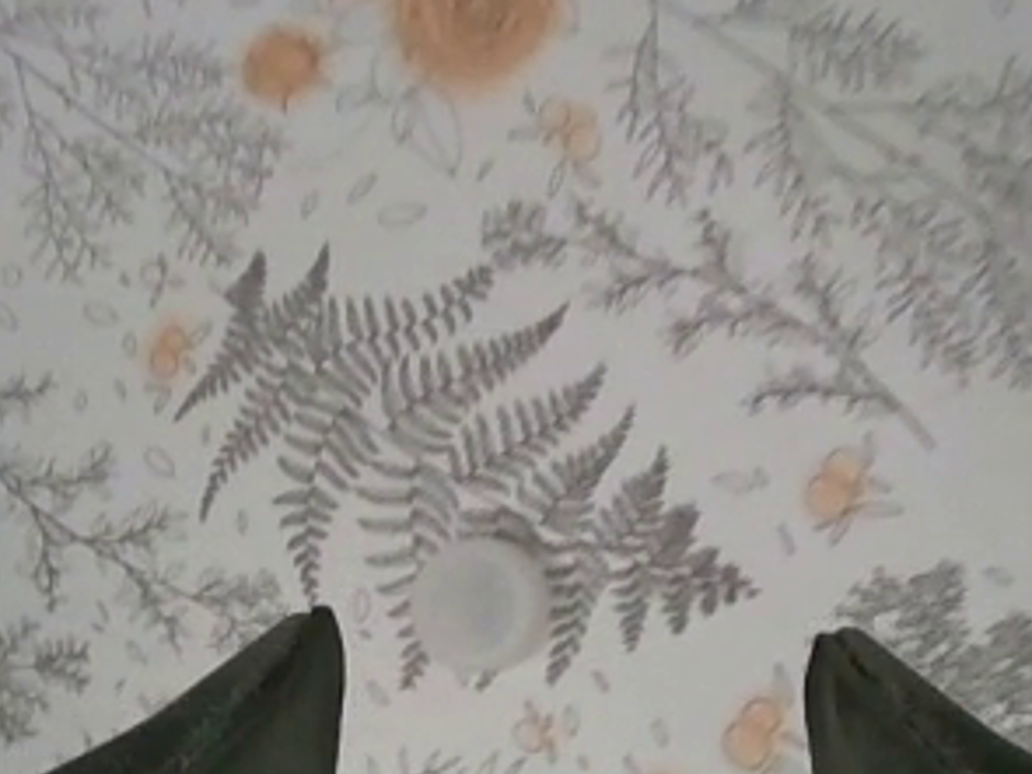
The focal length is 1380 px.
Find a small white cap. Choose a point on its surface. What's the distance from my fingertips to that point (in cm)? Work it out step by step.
Where the fingertips would meet: pixel (571, 648), depth ≈ 14.9 cm
Small white cap: pixel (484, 590), depth ≈ 33.7 cm
Ahead = object depth − fingertip depth = 33.7 − 14.9 = 18.8 cm
Right of the fingertips ≈ -2.3 cm
Down from the fingertips ≈ 1.0 cm
Total distance = √(ahead² + right² + down²) = √(18.8² + (-2.3)² + 1.0²) = 19.0 cm
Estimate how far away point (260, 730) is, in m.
0.111
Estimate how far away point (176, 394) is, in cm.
36.6
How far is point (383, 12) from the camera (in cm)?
35.6
